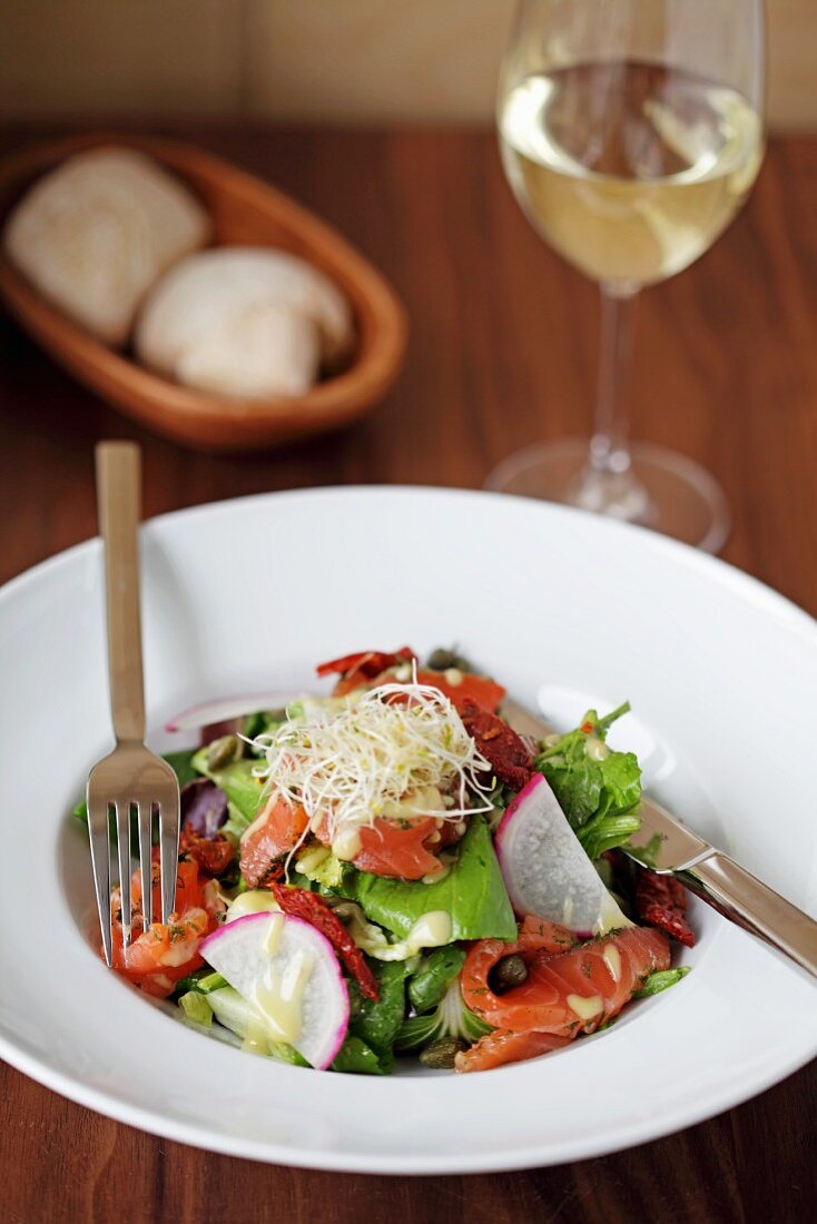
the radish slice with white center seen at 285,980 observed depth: 58.0 centimeters.
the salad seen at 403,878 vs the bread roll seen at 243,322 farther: The bread roll.
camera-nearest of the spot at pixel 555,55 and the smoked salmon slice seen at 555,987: The smoked salmon slice seen at 555,987.
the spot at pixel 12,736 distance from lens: 65.4 centimeters.
